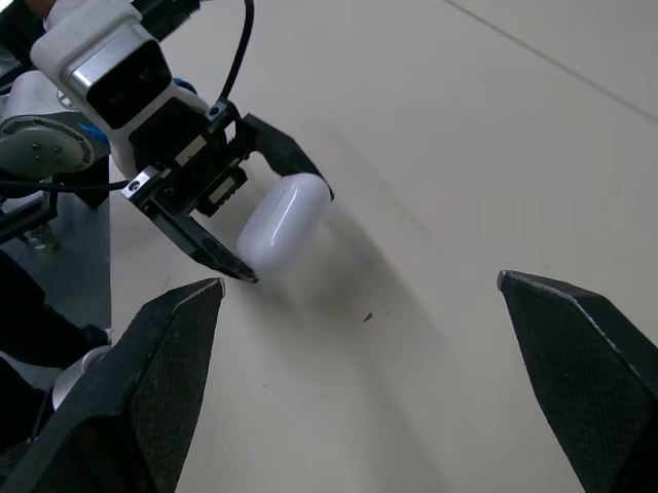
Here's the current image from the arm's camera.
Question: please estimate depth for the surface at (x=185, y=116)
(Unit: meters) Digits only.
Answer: 0.206

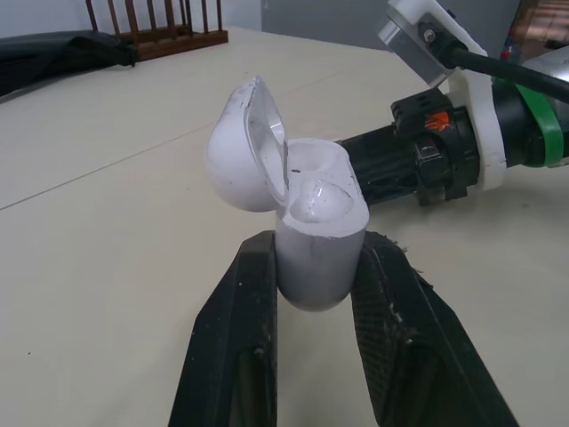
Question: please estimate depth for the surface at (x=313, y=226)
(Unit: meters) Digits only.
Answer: 0.074

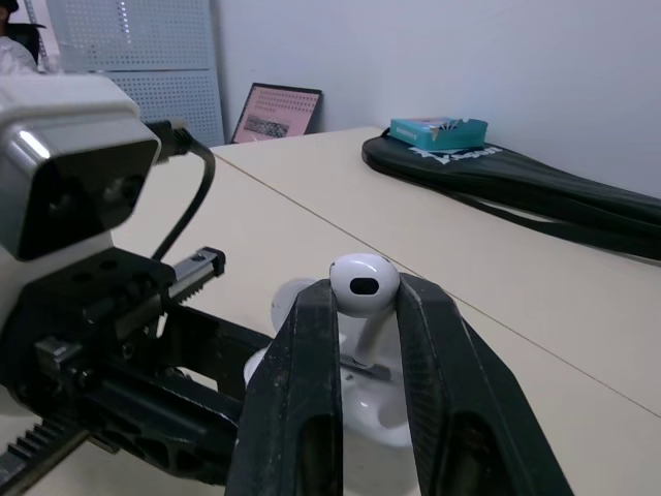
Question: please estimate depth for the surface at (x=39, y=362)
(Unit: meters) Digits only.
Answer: 0.113

